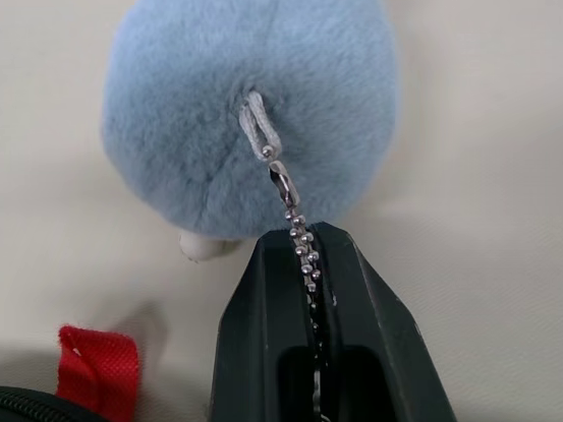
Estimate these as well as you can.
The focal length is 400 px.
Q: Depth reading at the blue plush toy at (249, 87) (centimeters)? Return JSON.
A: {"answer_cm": 8.3}
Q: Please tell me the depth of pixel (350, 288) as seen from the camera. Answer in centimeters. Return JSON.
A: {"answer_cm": 6.8}
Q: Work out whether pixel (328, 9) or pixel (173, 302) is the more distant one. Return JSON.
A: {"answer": "pixel (173, 302)"}
